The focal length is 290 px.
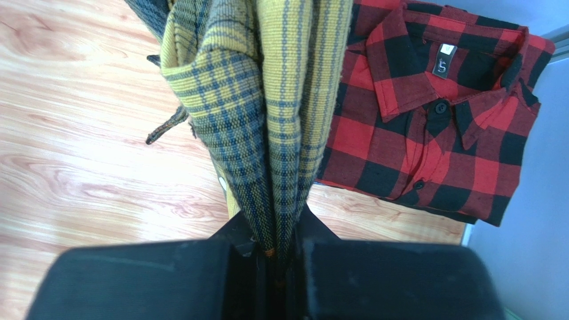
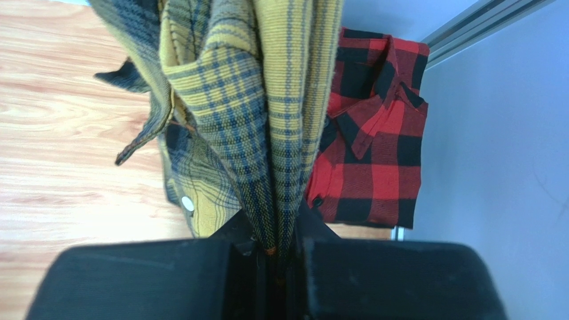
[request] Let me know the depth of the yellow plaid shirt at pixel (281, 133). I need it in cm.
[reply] 7.4 centimeters
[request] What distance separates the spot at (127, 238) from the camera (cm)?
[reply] 37.9 centimeters
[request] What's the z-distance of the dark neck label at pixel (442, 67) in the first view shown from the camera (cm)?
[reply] 30.8 centimeters
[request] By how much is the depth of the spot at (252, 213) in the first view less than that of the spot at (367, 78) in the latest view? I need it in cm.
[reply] 23.4 centimeters
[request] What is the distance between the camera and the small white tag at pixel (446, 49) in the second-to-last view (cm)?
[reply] 30.7 centimeters
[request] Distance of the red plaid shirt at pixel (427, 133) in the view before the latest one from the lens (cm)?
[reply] 30.2 centimeters
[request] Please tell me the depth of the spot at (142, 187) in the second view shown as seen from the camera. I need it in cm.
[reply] 38.2 centimeters
